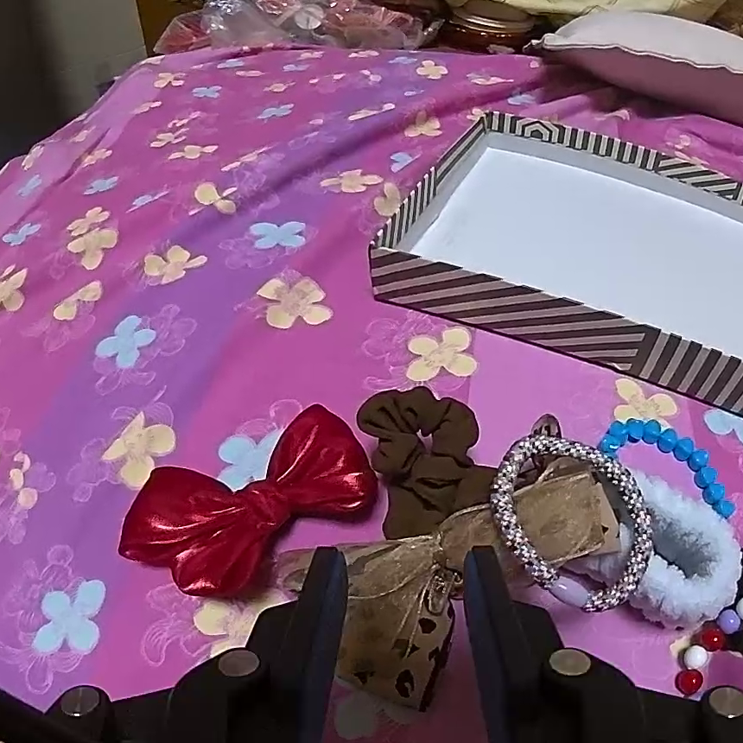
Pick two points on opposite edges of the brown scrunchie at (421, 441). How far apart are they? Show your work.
Real span ≈ 3.9 cm
Edge pixels: (374, 469), (473, 446)
Apparent span = sqrt((473 - 374)^2 + (469 - 446)^2) = 102 px
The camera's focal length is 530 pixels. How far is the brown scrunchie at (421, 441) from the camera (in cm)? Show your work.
Distance = focal length * real span / apparent span = 530 * 3.9 / 102 = 20.3 cm
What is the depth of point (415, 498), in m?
0.210
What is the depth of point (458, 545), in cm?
17.4
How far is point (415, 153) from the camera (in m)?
0.409
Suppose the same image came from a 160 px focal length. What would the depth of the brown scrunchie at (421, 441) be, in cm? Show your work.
Distance = focal length * real span / apparent span = 160 * 3.9 / 102 = 6.1 cm
